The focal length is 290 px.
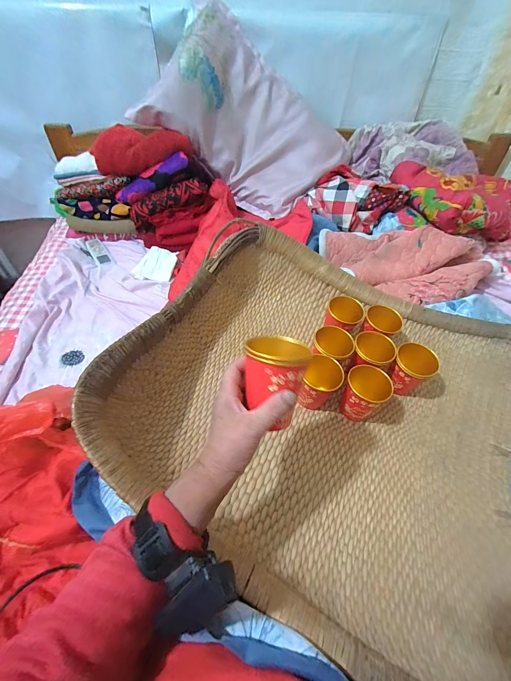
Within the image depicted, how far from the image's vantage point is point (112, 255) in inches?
38.26

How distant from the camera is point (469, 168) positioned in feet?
3.490

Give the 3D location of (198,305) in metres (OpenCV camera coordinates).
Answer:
(-0.106, -0.066, 0.543)

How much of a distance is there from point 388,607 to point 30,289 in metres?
1.056

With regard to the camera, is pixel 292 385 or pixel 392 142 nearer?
pixel 292 385

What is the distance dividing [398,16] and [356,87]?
0.205 m

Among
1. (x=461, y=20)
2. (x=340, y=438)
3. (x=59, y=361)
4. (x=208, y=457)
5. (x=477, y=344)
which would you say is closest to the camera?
(x=208, y=457)

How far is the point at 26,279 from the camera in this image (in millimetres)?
872

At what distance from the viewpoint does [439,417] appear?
0.531 metres

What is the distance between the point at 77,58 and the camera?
43.85 inches

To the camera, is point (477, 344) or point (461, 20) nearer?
point (477, 344)

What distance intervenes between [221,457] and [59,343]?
0.653m

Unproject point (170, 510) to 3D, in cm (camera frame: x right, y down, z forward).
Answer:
(-7.6, 15.1, 25.8)

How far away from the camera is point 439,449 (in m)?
0.491

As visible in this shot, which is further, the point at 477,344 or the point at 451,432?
the point at 477,344

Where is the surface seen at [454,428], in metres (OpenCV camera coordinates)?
(0.352, 0.156, 0.514)

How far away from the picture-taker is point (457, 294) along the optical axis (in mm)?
745

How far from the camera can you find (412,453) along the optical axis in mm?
489

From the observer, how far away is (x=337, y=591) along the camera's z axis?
0.352 m

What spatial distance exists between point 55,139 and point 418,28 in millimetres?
1344

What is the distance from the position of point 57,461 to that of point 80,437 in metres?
0.225

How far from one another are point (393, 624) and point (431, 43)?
5.347ft

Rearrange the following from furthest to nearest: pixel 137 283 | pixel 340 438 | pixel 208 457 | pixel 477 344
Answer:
pixel 137 283
pixel 477 344
pixel 340 438
pixel 208 457
